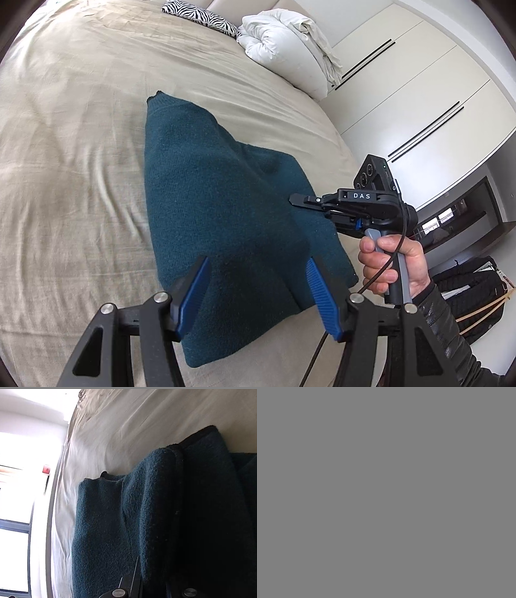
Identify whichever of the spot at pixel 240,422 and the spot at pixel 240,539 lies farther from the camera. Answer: the spot at pixel 240,422
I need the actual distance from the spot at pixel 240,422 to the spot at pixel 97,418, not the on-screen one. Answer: 52.2cm
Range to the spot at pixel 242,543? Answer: 9.6cm
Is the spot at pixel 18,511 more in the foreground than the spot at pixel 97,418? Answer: no
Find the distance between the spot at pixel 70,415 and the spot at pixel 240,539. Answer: 240.1cm
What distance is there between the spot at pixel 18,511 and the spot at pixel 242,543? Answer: 293.1cm
